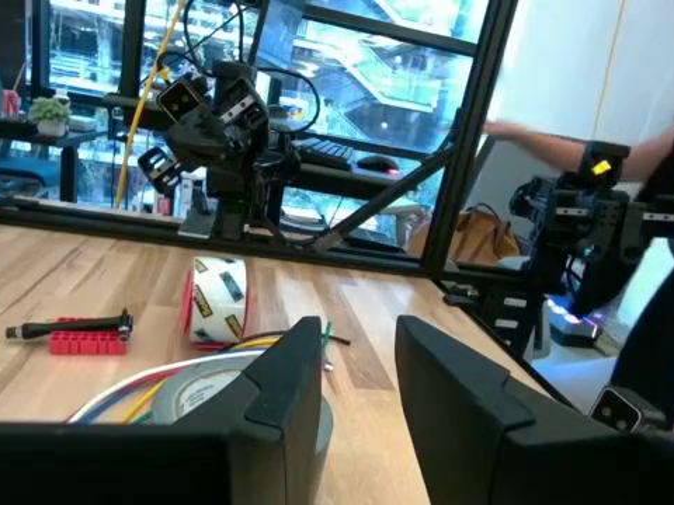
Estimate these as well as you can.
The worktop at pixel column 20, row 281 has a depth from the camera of 50.0 centimeters.
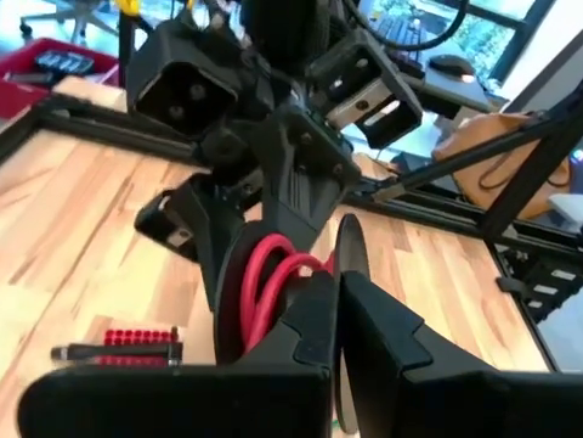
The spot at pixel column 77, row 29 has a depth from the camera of 247.7 centimeters.
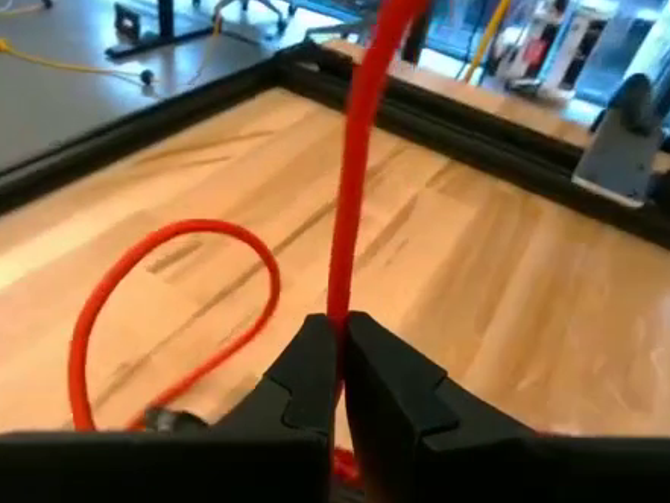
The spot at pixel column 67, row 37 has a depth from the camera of 242.5 centimeters.
